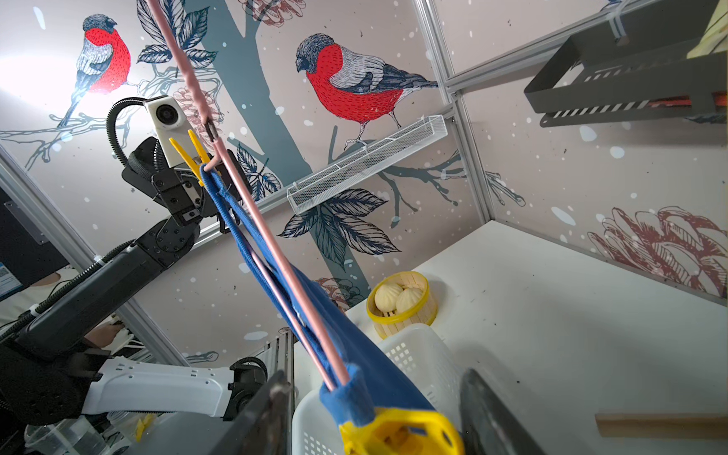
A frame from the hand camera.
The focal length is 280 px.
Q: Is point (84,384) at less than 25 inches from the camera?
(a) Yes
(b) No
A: a
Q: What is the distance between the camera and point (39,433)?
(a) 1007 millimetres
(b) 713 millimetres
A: b
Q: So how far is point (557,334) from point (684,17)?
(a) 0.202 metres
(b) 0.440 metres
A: b
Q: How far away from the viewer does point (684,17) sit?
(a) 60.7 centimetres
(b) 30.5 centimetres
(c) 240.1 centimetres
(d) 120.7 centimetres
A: b
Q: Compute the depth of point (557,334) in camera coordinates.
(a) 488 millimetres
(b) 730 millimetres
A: a
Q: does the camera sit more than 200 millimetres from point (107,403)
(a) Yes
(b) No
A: a
